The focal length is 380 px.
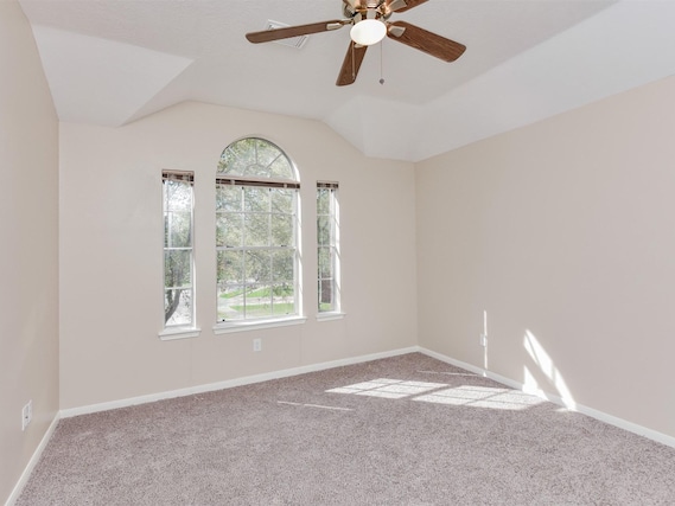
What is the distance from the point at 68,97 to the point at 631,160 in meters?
4.04

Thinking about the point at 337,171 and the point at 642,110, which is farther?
the point at 337,171

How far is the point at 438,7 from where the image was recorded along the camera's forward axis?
7.51 ft

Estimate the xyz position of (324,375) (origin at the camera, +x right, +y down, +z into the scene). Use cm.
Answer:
(-13, 126, 398)

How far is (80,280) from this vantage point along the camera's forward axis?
10.4 ft

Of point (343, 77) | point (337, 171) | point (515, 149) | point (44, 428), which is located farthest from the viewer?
point (337, 171)

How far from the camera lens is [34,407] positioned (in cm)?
239

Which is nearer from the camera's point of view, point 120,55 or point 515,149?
point 120,55

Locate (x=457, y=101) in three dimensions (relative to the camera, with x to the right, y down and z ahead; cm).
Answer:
(114, -144, 360)

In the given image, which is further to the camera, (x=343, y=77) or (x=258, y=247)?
(x=258, y=247)

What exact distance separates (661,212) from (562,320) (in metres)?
1.06

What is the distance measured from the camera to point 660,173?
7.96 feet

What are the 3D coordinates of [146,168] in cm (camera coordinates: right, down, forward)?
(-166, -73, 343)

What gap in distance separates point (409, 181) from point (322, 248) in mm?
1417

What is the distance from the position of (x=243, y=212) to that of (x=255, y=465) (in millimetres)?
2367

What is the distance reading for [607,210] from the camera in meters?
2.72

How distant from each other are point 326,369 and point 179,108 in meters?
2.95

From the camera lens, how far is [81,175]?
3.20 m

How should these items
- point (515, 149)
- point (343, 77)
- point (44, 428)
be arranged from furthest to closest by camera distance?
point (515, 149) → point (44, 428) → point (343, 77)

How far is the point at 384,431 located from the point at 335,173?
2.71m

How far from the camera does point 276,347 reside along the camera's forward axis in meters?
3.97

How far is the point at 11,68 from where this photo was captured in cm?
207

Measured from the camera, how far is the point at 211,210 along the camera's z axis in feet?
12.1
